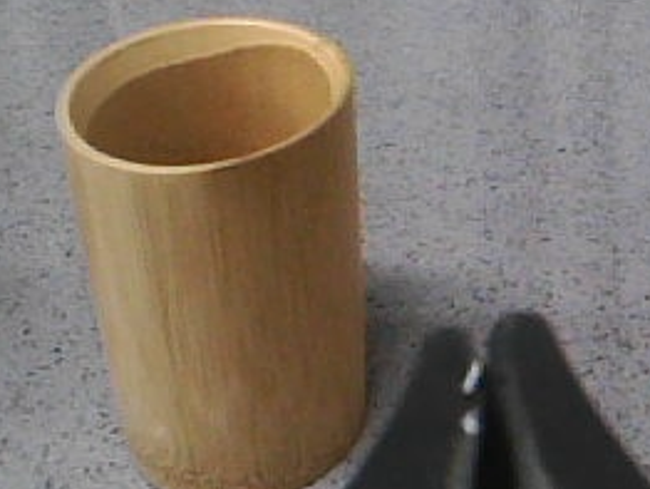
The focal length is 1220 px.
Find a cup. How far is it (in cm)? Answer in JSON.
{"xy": [207, 127], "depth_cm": 38.7}
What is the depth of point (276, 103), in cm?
38.1
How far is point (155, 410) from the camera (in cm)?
35.5
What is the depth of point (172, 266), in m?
0.32
